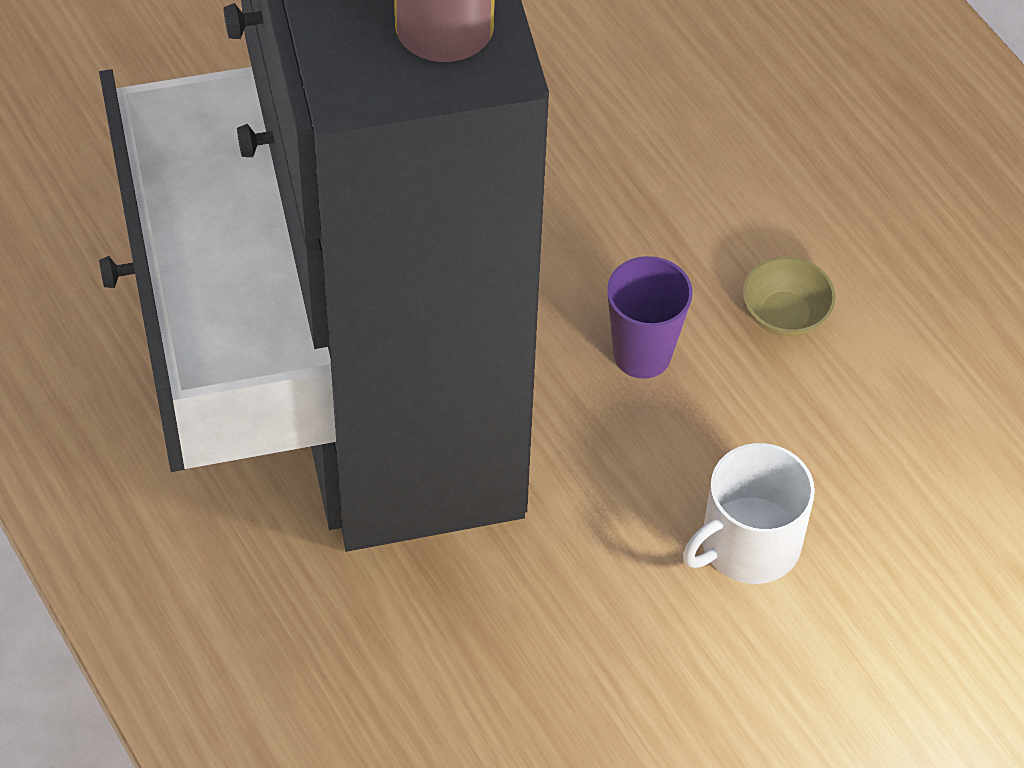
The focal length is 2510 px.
depth to the spot at (541,44) = 8.5 ft
the cup at (647,313) distance from the mug at (754,514) = 0.7 ft
range to the mug at (754,514) = 7.5 ft
